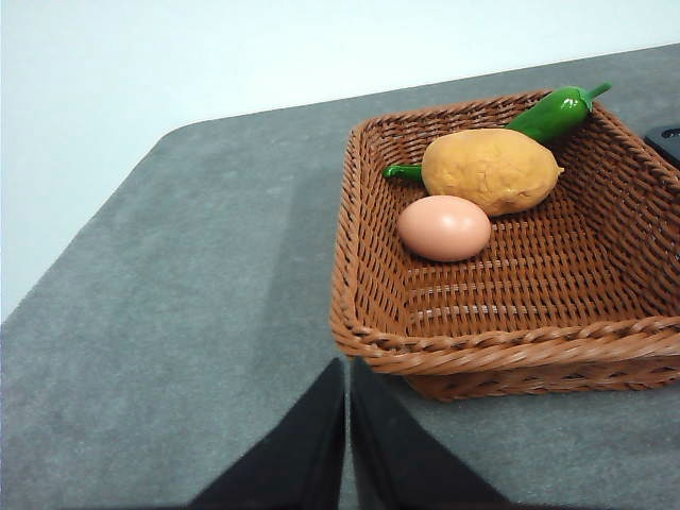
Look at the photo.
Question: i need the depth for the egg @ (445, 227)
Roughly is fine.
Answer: 301 mm.

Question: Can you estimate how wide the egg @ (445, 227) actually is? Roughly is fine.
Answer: 59 mm wide.

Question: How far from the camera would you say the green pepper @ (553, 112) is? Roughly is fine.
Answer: Close to 362 mm.

